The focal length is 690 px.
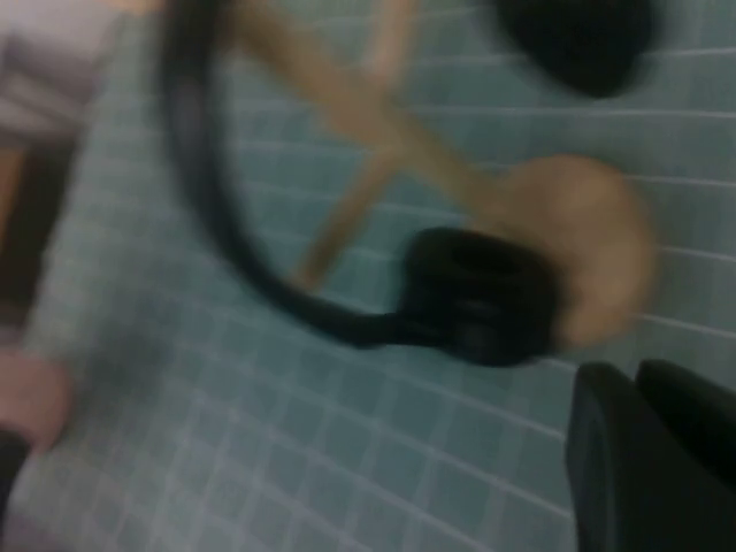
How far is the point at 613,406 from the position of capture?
9.7 cm

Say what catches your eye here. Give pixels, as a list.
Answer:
- headphones (477, 305)
- stand (562, 248)

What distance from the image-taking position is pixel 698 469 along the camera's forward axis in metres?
0.081

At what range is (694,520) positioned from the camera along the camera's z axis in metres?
0.069

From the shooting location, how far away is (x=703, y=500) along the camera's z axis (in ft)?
0.240

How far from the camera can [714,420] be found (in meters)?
0.092

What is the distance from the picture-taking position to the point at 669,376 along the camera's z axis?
0.107m

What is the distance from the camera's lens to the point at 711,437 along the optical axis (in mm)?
90

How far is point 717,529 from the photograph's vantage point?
0.067 metres
